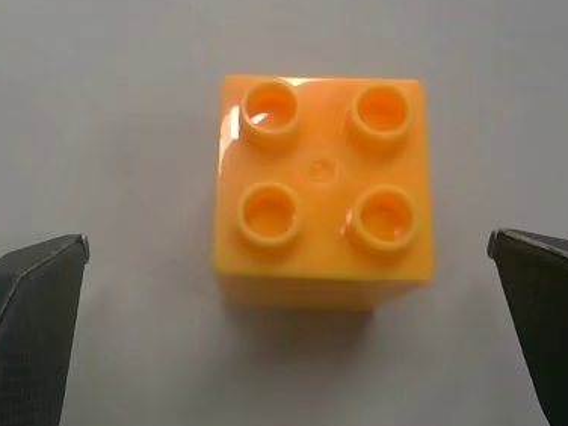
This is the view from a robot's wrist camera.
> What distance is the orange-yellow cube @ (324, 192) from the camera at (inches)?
3.7 inches
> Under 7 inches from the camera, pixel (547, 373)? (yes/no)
yes
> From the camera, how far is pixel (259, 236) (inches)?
3.5 inches
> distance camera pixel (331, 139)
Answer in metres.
0.098 metres
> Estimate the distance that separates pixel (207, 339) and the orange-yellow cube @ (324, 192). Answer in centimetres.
3.8 centimetres
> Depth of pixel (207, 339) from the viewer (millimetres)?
112 millimetres
